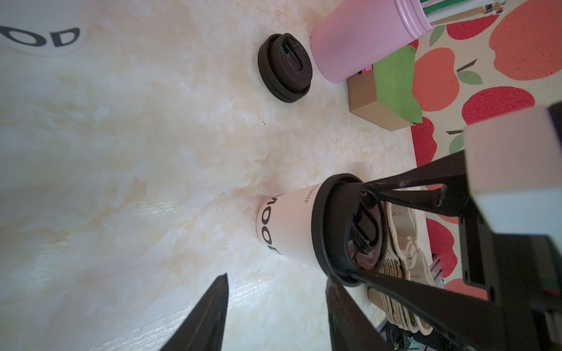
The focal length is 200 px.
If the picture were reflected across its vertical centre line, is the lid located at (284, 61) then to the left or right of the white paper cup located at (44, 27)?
Left.
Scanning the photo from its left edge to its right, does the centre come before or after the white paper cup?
After.
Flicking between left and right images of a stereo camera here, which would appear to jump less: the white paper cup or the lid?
The lid.
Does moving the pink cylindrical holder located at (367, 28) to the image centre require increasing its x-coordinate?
No.
